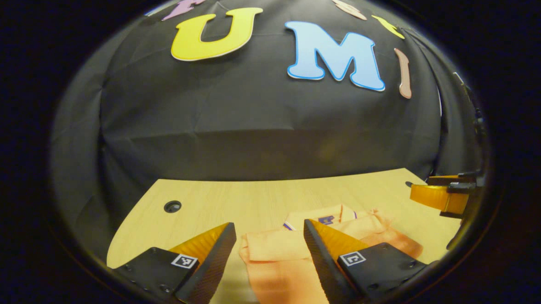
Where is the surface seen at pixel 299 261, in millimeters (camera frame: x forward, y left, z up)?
(201, -56, -233)

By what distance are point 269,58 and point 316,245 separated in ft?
1.597

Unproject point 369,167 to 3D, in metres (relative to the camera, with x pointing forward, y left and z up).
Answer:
(0.523, -0.425, -0.071)

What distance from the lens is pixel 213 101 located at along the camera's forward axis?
0.396 meters

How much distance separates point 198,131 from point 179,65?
0.910 feet

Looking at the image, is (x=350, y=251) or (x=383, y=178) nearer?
(x=350, y=251)

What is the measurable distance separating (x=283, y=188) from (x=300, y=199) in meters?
0.075

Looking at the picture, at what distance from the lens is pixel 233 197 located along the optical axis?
15.84 inches

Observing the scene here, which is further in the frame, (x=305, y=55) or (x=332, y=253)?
(x=305, y=55)

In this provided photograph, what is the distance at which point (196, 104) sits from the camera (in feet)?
1.292

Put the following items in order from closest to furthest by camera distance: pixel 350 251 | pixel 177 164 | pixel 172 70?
1. pixel 350 251
2. pixel 172 70
3. pixel 177 164

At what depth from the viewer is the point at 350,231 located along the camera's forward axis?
0.250m

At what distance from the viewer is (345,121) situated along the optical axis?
0.433 m

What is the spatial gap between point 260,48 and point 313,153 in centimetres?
42.3

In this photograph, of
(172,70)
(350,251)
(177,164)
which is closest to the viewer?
(350,251)

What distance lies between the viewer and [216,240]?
0.307ft

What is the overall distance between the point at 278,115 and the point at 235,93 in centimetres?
14.8

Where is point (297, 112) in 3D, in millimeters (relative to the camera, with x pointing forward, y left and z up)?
(421, -80, 135)

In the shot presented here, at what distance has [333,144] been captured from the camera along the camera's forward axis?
464mm

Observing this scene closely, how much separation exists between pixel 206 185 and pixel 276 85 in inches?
16.65

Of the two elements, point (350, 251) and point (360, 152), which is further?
point (360, 152)

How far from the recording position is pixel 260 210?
1.175 feet

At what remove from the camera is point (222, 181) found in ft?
1.571
